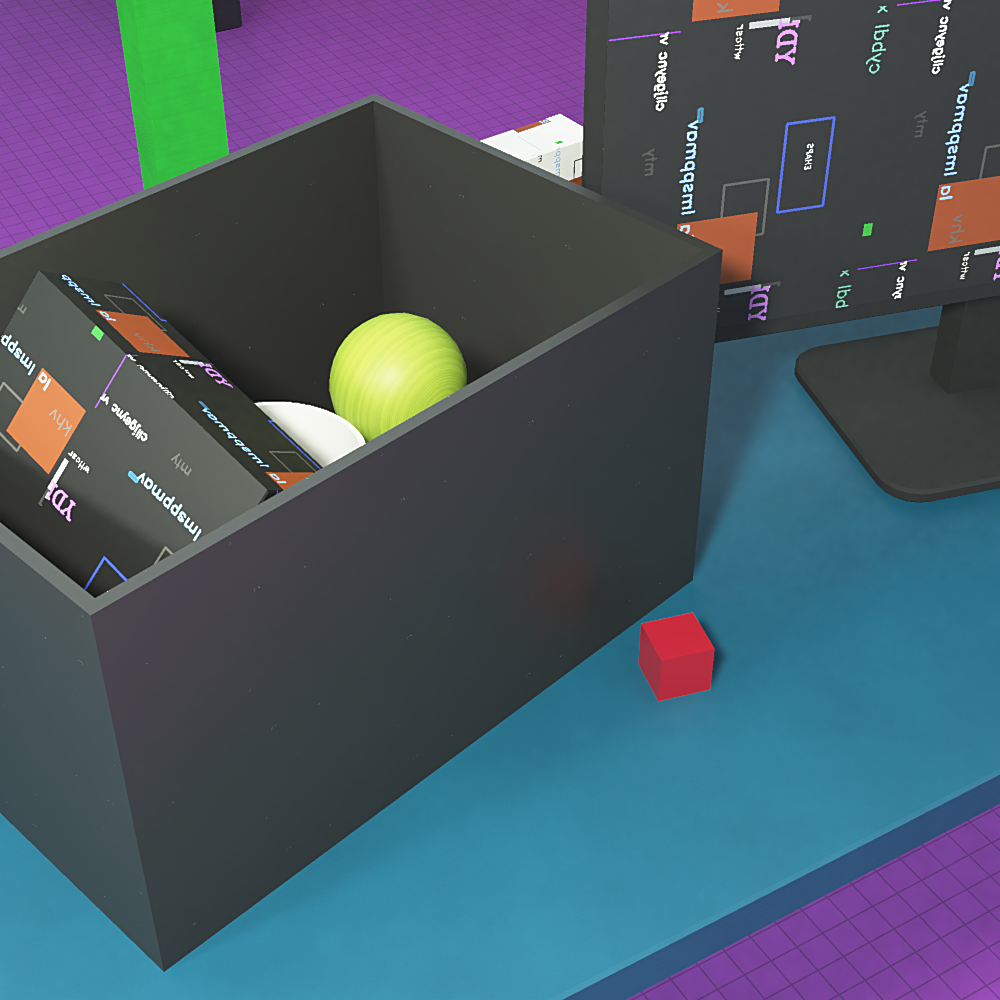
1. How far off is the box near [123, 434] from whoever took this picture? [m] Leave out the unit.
0.73
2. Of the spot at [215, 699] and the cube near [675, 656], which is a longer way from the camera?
cube near [675, 656]
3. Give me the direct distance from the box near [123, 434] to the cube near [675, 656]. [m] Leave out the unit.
0.32
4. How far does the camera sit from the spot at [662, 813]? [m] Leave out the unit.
0.85
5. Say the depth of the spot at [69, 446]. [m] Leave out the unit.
0.75
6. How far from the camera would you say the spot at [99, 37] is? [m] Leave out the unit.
3.80
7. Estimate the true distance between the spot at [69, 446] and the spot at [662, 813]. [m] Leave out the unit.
0.34
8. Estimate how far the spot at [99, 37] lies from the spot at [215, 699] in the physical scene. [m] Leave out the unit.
3.38
